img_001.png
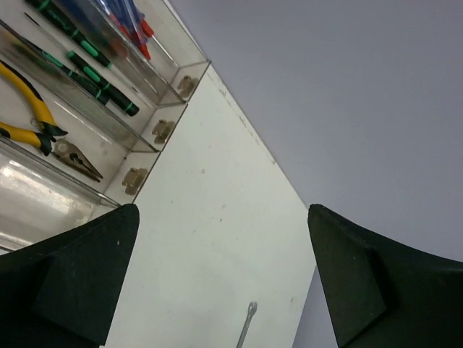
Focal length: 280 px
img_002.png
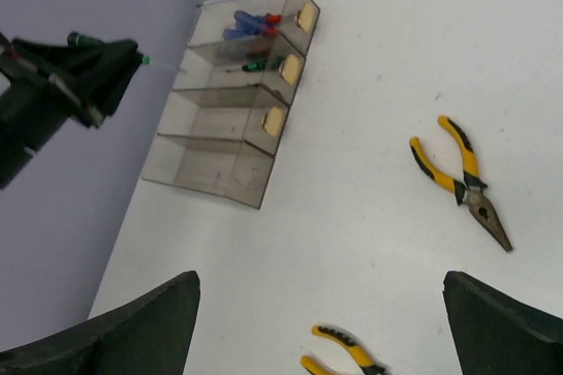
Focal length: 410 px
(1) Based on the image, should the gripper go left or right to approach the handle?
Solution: Right
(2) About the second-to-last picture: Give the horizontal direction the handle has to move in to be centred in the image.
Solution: Right
